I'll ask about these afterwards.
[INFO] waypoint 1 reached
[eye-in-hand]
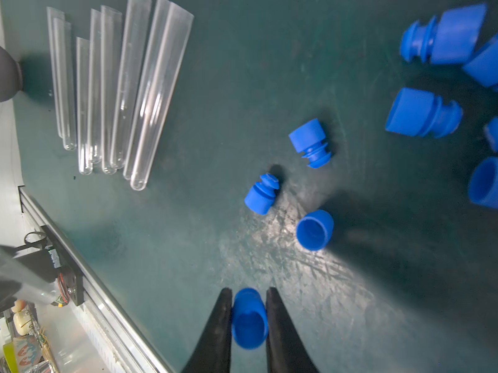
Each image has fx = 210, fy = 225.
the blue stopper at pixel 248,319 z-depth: 8.3 cm.
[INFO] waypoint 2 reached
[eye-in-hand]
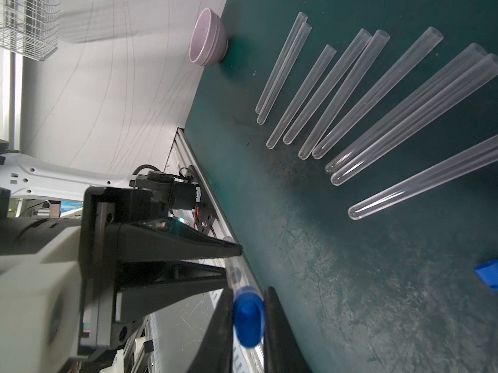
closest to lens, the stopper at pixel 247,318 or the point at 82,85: The stopper at pixel 247,318.
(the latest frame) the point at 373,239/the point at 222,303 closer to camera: The point at 222,303.
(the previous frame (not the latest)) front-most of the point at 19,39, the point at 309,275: The point at 309,275.
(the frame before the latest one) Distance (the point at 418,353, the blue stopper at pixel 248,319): 8.8 cm.
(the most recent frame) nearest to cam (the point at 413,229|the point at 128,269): The point at 128,269.
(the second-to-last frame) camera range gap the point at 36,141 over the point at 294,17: 30.3 cm.
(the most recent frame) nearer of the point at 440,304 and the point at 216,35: The point at 440,304.
